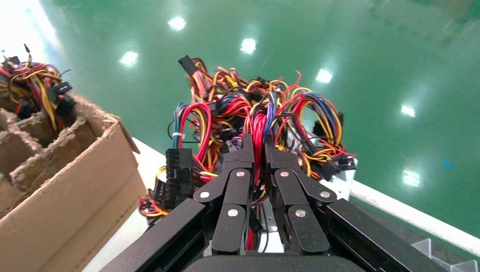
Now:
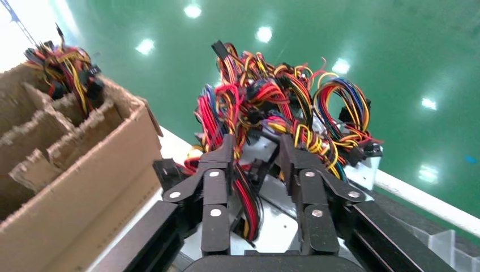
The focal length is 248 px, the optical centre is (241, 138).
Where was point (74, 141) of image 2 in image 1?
[41, 162]
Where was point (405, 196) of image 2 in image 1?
[382, 207]
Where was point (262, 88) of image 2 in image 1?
[231, 103]
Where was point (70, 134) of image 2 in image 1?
[37, 154]
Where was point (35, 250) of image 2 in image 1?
out of view
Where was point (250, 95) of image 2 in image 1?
[219, 110]
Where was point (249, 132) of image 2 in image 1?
[222, 150]
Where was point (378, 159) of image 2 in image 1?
[352, 172]
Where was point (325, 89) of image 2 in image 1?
[298, 103]
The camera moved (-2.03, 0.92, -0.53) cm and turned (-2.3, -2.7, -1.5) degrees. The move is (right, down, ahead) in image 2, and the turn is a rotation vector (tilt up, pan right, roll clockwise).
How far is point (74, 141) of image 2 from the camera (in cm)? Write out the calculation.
In image 1: (41, 162)
Lens distortion: small
Without the rotation = (41, 162) rotated by (2.3, 2.7, 1.5) degrees = (60, 146)
Parallax in x = 60 - 74 = -14 px
Pixels from centre = 60 - 241 = -181 px
Depth = (focal length * move right - pixels from centre * move ahead) / parallax = (248 * (-2.03) - (-181) * (-0.53)) / (-14) = (-503.44 - 95.93) / (-14) = -599.37 / (-14) = 42.8 cm
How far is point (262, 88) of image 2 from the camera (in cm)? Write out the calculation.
In image 1: (231, 103)
Lens distortion: small
Without the rotation = (231, 103) rotated by (2.3, 2.7, 1.5) degrees = (244, 93)
Parallax in x = 244 - 262 = -18 px
Pixels from centre = 244 - 241 = 3 px
Depth = (focal length * move right - pixels from centre * move ahead) / parallax = (248 * (-2.03) - 3 * (-0.53)) / (-18) = (-503.44 - (-1.59)) / (-18) = -501.85 / (-18) = 27.9 cm
